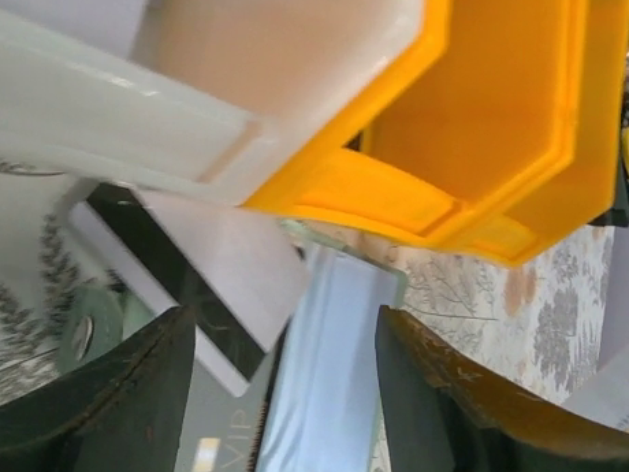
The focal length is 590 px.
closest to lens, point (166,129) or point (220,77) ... point (166,129)
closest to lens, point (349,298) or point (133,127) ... point (133,127)
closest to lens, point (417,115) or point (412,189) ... point (412,189)
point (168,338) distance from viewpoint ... 4.4 inches
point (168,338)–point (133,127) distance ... 1.7 inches
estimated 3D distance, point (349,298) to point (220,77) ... 4.7 inches
